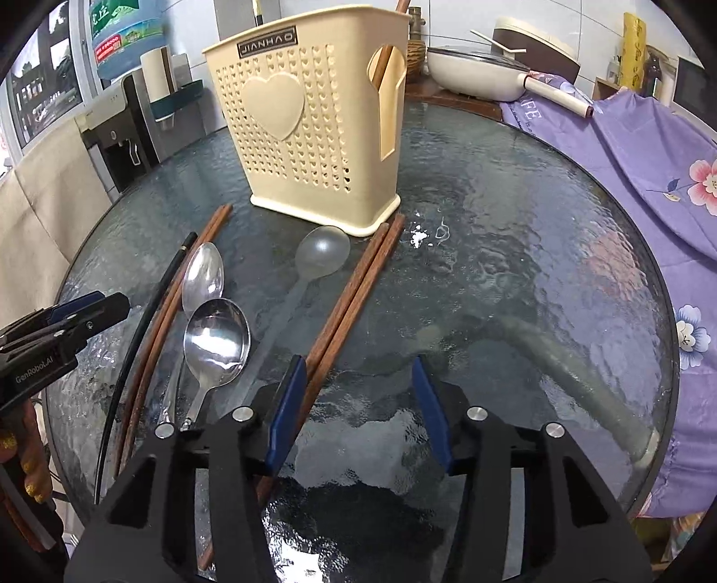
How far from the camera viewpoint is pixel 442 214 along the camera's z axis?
0.714ft

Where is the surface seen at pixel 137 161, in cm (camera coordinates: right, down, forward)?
(-74.0, -42.7, 62.4)

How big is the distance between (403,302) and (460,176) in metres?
0.18

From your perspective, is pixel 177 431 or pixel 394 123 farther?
pixel 394 123

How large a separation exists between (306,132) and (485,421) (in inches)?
6.99

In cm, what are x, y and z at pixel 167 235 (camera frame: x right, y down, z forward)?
(-19.6, -5.6, 23.1)

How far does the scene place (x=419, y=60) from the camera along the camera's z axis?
0.58 m

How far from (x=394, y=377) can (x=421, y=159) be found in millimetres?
251

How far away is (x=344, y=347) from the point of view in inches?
5.80

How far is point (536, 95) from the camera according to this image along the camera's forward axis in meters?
0.44

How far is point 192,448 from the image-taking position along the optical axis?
6.3cm

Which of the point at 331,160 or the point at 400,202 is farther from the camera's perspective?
the point at 400,202

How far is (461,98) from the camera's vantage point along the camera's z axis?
0.53 m

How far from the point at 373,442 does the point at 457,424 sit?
0.06 metres

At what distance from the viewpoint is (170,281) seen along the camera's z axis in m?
0.19

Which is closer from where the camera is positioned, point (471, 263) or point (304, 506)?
point (304, 506)

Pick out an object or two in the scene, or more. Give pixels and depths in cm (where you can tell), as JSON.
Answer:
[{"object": "cream holder", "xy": [309, 120], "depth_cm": 14.5}, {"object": "glass bench", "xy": [516, 250]}]

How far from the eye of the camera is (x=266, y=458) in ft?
0.20
